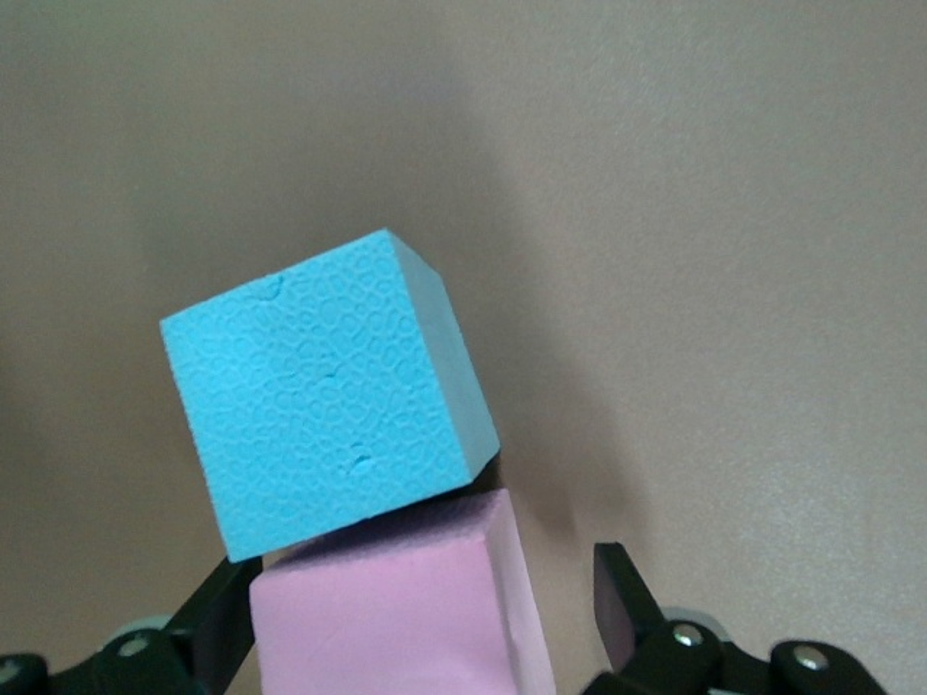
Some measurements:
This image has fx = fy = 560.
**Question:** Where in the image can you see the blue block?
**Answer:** x=326, y=413

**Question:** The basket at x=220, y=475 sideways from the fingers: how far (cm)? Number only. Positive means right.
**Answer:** can't see any basket

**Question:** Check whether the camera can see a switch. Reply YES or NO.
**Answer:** NO

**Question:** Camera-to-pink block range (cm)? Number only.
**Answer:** 12.1

